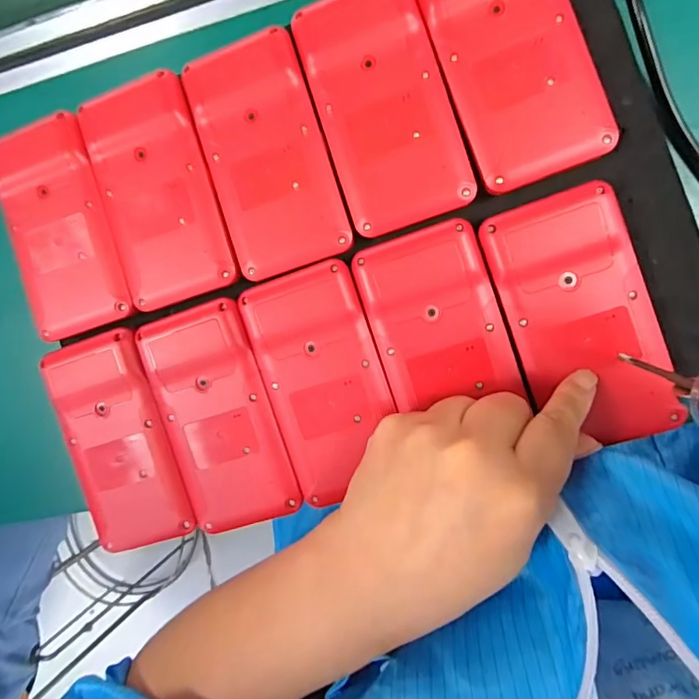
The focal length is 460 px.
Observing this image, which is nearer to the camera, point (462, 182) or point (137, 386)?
point (462, 182)

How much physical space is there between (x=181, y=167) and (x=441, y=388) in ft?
0.583

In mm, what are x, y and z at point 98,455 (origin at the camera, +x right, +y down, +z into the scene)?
(-143, 59, 271)

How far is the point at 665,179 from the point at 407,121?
126 mm

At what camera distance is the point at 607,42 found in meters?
0.212

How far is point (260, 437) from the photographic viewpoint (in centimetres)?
25.2

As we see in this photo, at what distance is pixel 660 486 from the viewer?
0.629ft

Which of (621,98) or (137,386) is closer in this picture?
(621,98)

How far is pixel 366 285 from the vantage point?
0.229 m

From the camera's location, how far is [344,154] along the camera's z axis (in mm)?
223

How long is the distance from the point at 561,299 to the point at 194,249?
186mm

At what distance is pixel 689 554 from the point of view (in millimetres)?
181

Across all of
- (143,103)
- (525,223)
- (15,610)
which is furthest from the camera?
(15,610)

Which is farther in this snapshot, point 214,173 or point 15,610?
point 15,610

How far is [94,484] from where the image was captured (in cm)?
27.2

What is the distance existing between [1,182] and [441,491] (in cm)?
28.2

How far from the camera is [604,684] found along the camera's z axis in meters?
0.185

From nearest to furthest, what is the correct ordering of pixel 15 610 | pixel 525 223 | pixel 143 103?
pixel 525 223 → pixel 143 103 → pixel 15 610

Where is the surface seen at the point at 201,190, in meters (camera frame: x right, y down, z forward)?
(-0.079, -0.086, 0.239)

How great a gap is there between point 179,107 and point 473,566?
0.252 meters

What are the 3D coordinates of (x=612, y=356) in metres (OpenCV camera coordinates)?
(0.121, 0.002, 0.215)

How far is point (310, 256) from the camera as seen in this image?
9.16 inches

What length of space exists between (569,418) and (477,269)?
0.077 meters
